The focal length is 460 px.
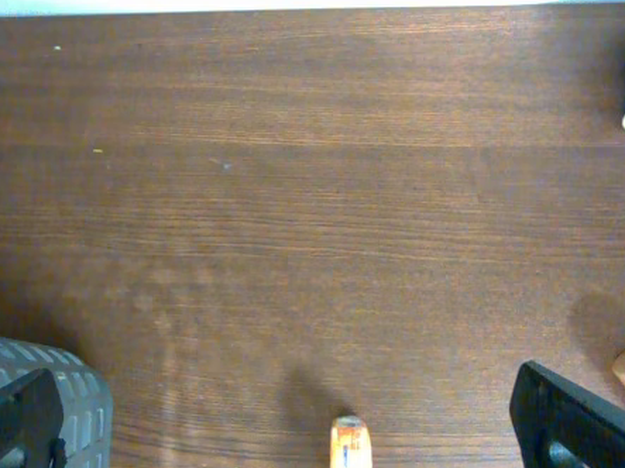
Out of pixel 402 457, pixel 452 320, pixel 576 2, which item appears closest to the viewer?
pixel 402 457

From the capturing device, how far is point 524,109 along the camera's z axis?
16.59 inches

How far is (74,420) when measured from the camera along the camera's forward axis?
0.918 ft

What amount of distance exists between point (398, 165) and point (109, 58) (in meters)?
0.307

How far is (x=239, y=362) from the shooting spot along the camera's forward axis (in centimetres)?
37.6

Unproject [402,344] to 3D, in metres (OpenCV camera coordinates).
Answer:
(0.073, 0.090, 0.376)

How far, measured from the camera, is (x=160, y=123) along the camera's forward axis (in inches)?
16.92

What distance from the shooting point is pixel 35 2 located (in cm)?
45.3

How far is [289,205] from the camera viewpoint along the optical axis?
1.335 feet

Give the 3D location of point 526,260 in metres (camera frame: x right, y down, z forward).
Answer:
(0.178, 0.022, 0.390)

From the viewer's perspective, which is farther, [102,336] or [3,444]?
[102,336]

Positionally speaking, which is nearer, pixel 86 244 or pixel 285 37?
pixel 86 244

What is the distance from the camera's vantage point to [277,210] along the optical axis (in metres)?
0.406

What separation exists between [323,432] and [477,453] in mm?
118

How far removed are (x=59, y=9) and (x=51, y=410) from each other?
0.506 metres

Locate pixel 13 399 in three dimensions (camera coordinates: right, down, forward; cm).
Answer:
(-5.2, 2.9, 7.7)

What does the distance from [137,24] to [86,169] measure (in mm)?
162

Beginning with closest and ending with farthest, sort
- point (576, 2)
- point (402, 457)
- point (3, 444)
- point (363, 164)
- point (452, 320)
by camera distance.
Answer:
1. point (3, 444)
2. point (402, 457)
3. point (452, 320)
4. point (363, 164)
5. point (576, 2)

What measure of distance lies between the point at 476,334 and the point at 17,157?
44.9 cm

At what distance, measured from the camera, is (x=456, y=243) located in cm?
39.5

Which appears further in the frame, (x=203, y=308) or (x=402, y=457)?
(x=203, y=308)

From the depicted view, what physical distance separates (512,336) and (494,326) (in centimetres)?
1.6

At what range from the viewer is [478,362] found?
1.219ft
